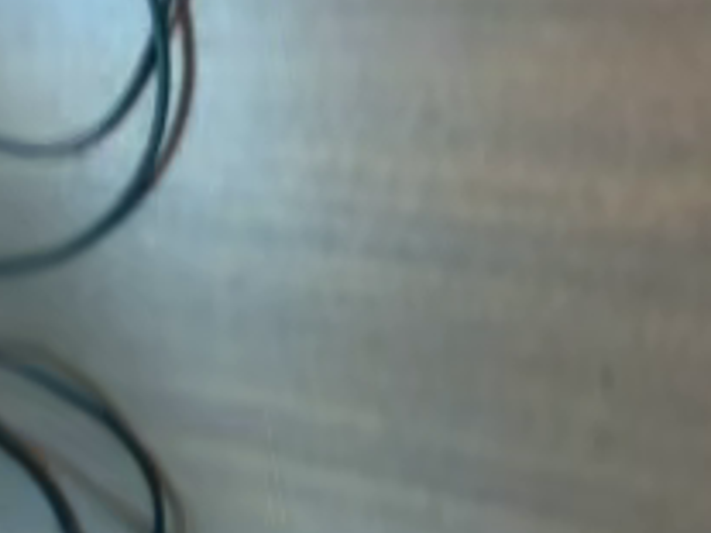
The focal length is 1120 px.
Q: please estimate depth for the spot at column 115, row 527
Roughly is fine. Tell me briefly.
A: 0.36 meters.
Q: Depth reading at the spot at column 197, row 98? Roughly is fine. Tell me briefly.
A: Roughly 0.33 meters.
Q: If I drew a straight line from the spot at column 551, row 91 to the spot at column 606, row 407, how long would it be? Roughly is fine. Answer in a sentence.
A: That's roughly 0.08 meters.
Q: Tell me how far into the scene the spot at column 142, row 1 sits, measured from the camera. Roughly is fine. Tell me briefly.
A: Roughly 0.34 meters from the viewpoint.
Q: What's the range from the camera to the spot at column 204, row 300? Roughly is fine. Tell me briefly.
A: Depth: 0.34 meters.
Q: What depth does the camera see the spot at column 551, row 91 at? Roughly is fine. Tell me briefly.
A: 0.29 meters.
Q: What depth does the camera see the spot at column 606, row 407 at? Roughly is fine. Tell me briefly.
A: Approximately 0.30 meters.
